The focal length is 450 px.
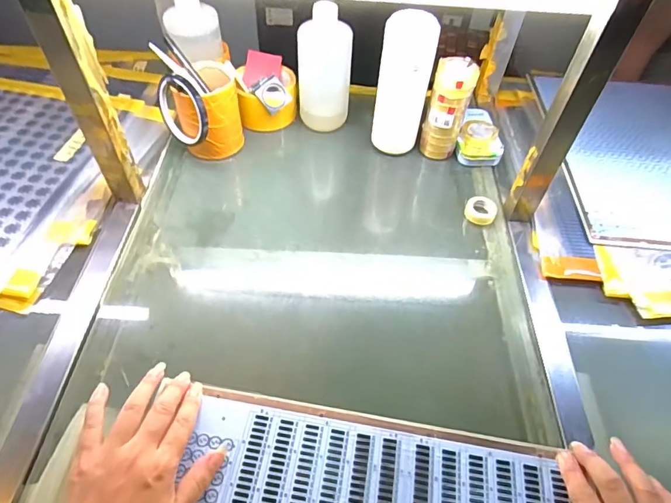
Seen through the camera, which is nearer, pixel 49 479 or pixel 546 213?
pixel 49 479

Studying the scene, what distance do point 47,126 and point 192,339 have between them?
1.329ft

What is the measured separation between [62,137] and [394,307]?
50.4 cm

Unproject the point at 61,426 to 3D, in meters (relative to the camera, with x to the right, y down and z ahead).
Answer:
(-0.246, 0.158, 0.404)

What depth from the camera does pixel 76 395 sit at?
0.42 meters

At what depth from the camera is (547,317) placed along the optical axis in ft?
1.63

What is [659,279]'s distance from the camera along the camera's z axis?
20.04 inches

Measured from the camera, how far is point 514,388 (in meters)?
0.45

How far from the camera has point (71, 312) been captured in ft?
1.53

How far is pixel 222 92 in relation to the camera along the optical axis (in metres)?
0.56

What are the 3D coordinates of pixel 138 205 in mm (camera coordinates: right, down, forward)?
(-247, -58, 563)

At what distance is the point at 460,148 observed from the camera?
62.9cm

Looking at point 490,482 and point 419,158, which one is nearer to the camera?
point 490,482

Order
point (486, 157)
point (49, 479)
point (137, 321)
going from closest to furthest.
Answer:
point (49, 479)
point (137, 321)
point (486, 157)

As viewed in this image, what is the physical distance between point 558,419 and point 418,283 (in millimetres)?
190

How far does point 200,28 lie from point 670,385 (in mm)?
750

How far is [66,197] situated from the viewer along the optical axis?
54.8cm

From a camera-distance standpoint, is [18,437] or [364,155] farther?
[364,155]

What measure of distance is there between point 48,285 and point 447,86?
20.18 inches

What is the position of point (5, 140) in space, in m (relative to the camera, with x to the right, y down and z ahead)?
(-0.446, -0.150, 0.606)

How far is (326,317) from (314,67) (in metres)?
0.35

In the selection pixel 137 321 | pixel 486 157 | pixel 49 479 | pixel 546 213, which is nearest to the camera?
pixel 49 479

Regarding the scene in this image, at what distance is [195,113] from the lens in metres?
0.56
